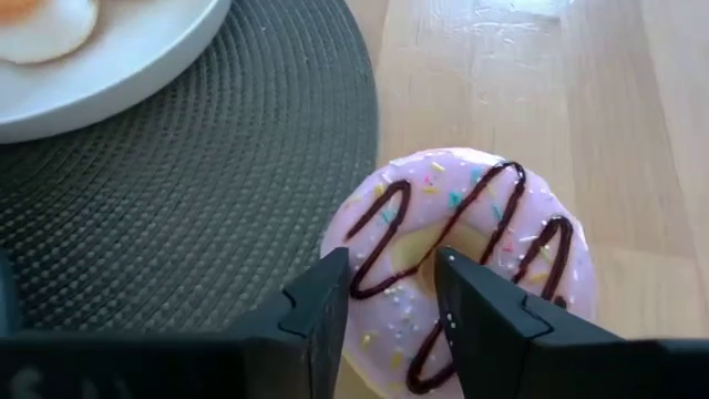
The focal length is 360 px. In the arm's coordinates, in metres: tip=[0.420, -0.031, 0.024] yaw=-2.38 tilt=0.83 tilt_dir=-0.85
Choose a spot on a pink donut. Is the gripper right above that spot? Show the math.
Pink donut: pixel (473, 205)
Going straight down, the gripper lands at: (390, 265)
Error right in the picture: about 0.022 m
Error up in the picture: about 0.013 m
Picture right, in the arm's axes = (cos(yaw), sin(yaw)) = (cos(-2.38), sin(-2.38)) = (-0.724, -0.690)
Picture up, in the arm's axes = (-sin(yaw), cos(yaw)) = (0.690, -0.724)
Move = error right * picture right + error up * picture up = 0.022 * (-0.724, -0.690) + 0.013 * (0.690, -0.724) = (-0.007, -0.025) m
Target = tip + move = (0.420, -0.031) + (-0.007, -0.025) = (0.413, -0.056) m
Length of the move = sqrt((-0.007)^2 + (-0.025)^2) = 0.026 m
Lined up (within 0.02 m)? 0.026 >= 0.02, so no
